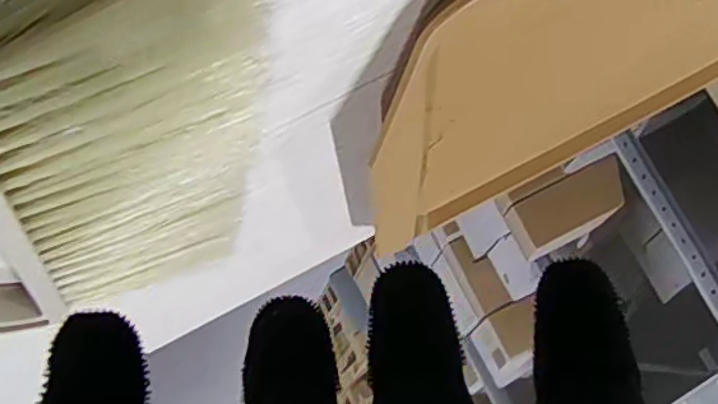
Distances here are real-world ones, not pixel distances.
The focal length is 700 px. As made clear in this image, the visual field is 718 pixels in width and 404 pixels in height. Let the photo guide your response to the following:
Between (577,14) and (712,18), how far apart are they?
12.5cm

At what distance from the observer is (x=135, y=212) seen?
0.24 m

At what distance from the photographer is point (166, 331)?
16.05 inches

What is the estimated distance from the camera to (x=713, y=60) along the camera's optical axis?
1.465 feet

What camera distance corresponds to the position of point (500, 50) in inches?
11.49

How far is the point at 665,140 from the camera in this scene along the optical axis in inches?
25.72

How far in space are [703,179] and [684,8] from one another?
0.34 meters

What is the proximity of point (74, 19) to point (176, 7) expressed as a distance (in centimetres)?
2.5

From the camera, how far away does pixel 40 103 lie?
0.557ft

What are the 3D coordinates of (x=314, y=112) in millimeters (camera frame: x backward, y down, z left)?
(-269, -34, 17)

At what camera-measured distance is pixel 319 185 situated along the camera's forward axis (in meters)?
0.33

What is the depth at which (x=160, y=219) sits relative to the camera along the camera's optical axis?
10.42 inches

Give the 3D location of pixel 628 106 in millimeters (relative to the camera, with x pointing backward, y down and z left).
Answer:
(-442, -58, -164)

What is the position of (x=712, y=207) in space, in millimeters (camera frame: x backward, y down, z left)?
(-633, 6, -309)

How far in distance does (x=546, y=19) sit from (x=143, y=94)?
170 mm

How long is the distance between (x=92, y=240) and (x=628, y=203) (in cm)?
54.3

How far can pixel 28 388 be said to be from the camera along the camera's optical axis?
0.40m

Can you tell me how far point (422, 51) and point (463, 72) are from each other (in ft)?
0.20
